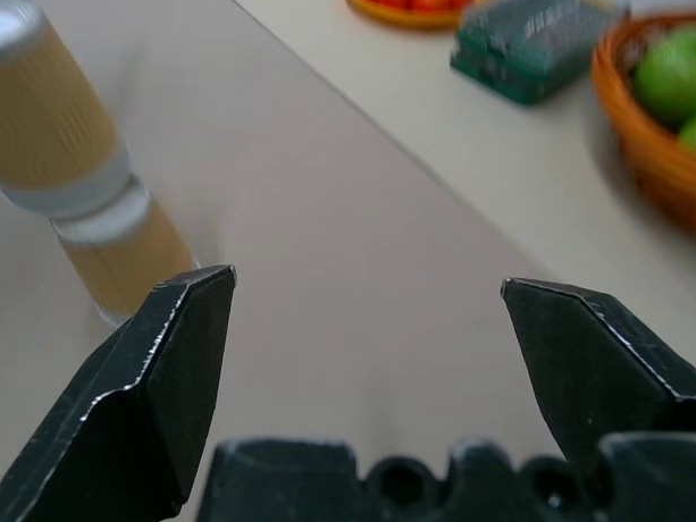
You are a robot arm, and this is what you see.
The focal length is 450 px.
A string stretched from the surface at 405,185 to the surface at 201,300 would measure 0.312 m.
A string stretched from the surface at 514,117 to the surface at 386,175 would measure 0.152 m.
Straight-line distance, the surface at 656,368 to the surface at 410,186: 0.320 m.
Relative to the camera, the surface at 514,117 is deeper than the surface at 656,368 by 0.371 m.
